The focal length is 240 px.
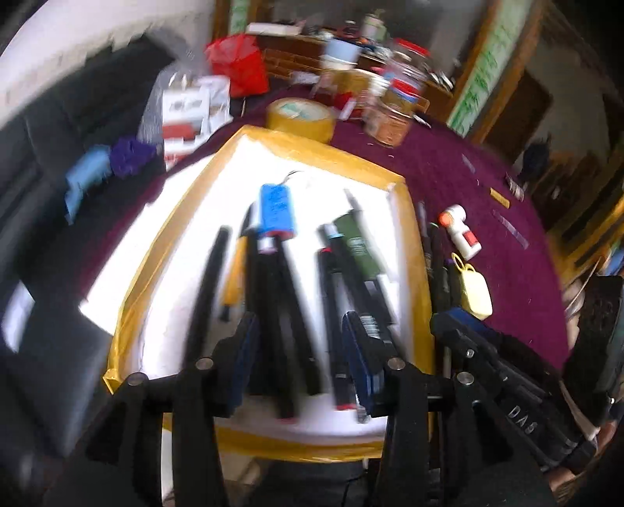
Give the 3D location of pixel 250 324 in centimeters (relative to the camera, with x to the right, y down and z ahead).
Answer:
(-2.2, 3.1, 10.4)

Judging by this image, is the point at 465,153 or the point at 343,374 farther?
the point at 465,153

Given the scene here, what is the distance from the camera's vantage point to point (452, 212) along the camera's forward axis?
0.31 metres

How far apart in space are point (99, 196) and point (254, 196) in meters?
0.77

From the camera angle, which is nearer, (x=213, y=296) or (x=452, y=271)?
(x=213, y=296)

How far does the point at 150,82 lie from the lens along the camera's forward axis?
0.74 metres

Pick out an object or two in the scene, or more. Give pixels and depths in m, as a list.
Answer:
- bench (460, 183): 0.430 m
- blue cylinder (276, 209): 0.237 m
- yellow-rimmed tray (410, 218): 0.256 m

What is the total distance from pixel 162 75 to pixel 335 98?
94.6cm

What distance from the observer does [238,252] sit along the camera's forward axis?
209 mm

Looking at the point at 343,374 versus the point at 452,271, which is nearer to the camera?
the point at 343,374

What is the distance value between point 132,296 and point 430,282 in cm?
29.6

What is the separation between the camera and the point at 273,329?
17.3cm

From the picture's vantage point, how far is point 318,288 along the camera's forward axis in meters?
0.21

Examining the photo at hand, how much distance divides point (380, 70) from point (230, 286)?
0.64 m

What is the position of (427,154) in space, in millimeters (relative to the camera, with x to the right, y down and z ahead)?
(291, -234, 460)

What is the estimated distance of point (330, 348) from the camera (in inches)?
7.11

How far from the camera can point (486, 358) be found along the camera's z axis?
101 mm

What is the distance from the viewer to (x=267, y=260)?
20.5cm
